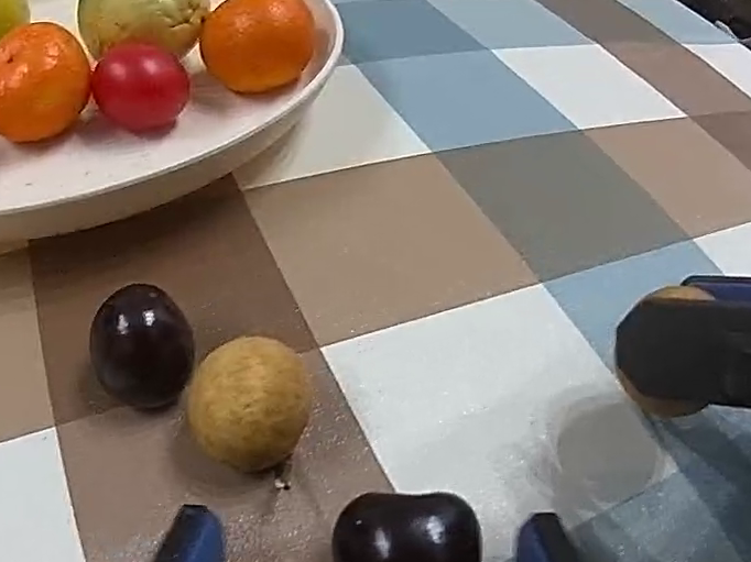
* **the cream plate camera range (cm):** 19
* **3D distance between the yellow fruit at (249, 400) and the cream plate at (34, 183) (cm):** 12
